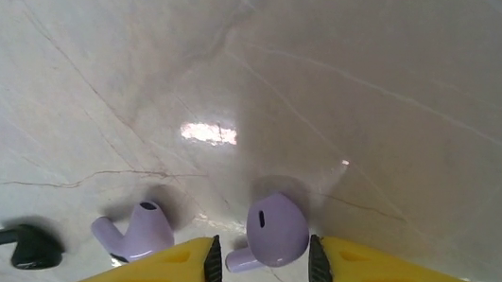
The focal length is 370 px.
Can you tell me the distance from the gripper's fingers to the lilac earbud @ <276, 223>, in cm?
1.2 centimetres

